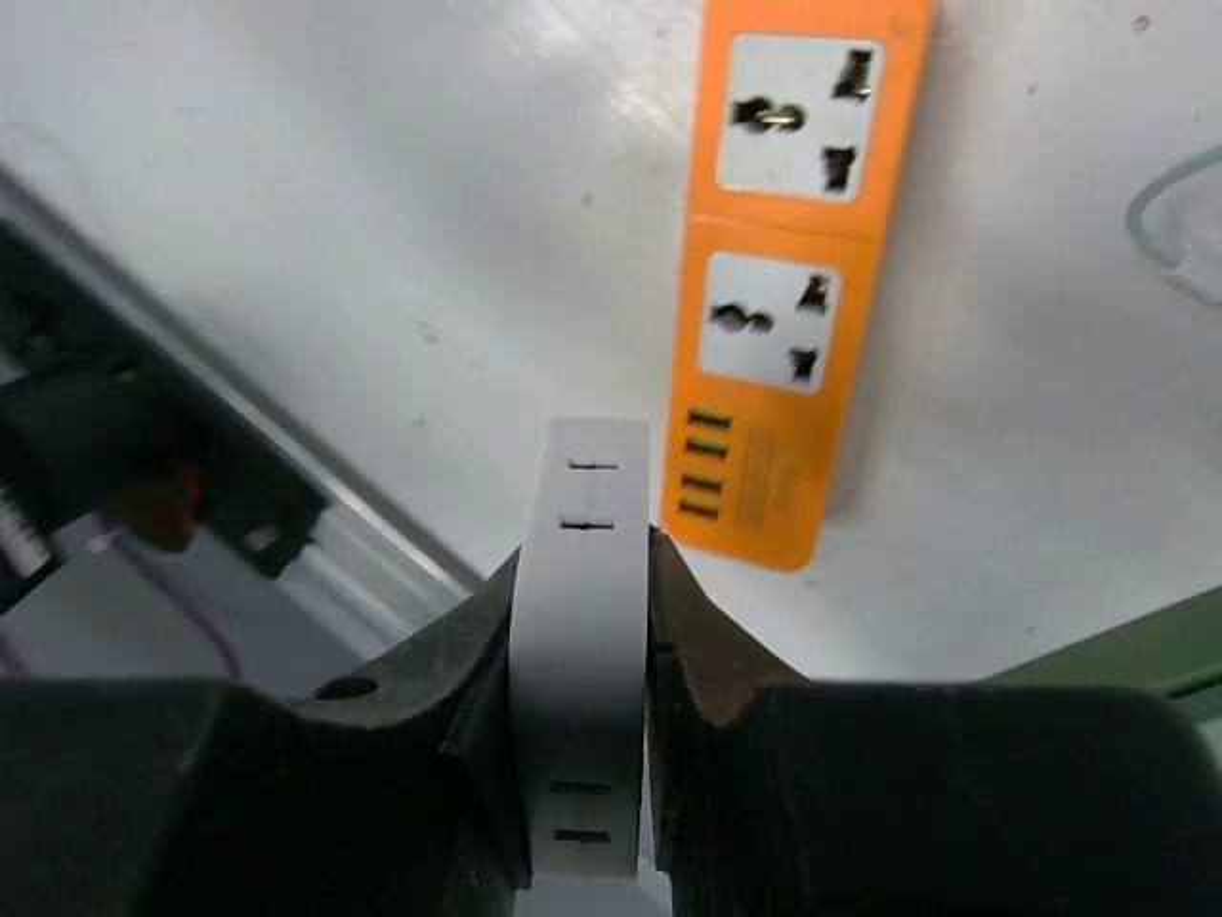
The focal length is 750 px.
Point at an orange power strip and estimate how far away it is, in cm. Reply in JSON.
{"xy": [808, 85], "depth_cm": 16.5}
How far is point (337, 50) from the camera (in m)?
0.238
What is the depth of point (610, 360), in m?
0.253
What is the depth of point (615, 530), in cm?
10.6
